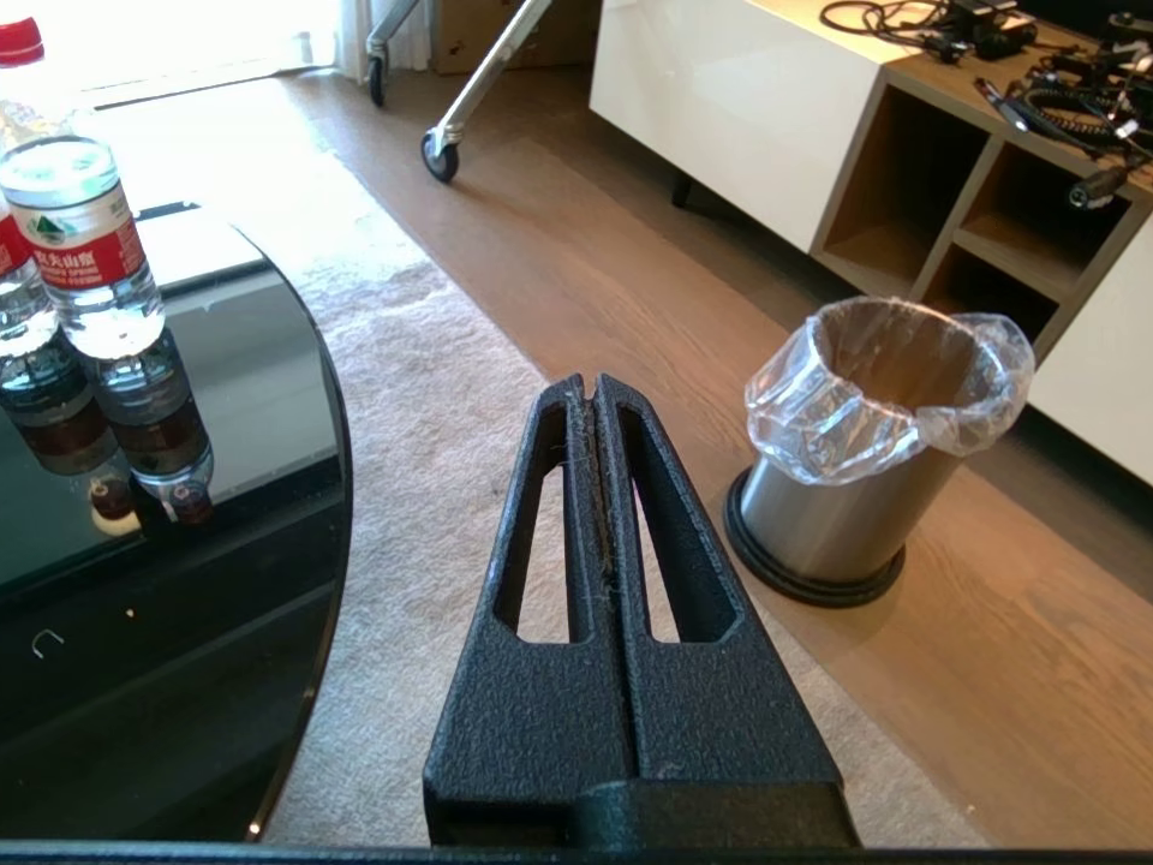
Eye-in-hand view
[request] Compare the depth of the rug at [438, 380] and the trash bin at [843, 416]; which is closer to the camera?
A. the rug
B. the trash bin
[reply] B. the trash bin
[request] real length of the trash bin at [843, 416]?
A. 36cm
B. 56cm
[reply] A. 36cm
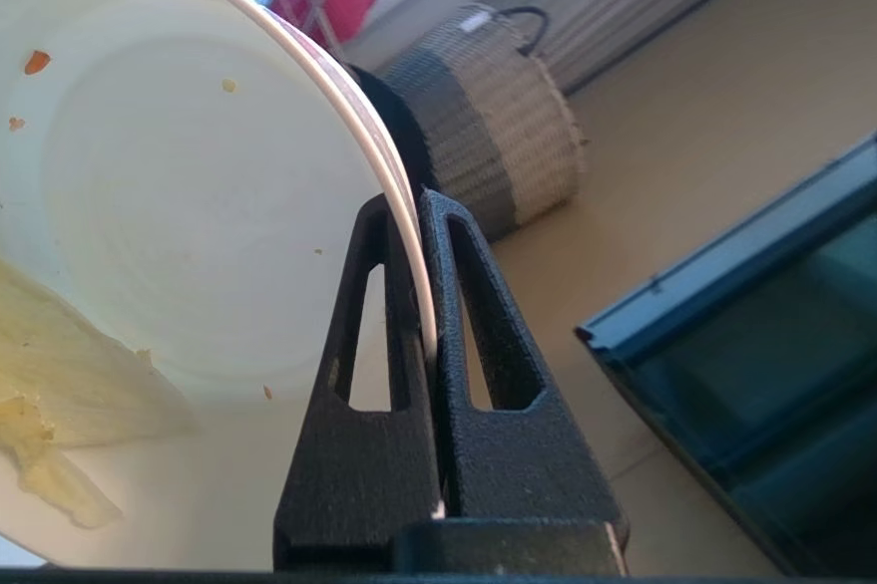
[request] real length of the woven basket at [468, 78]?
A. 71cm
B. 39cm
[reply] B. 39cm
